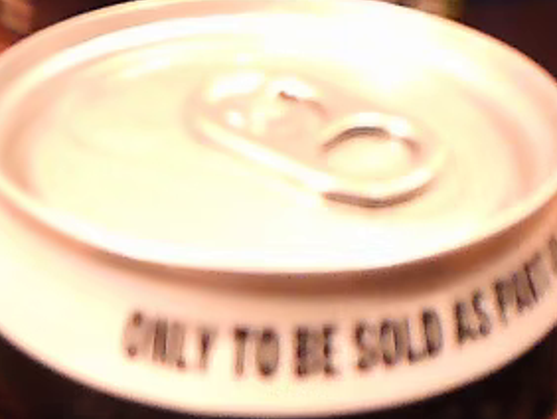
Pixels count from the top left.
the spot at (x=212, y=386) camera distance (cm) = 6.1
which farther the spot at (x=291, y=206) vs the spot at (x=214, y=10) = spot at (x=214, y=10)
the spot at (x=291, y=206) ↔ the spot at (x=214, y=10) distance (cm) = 3.4
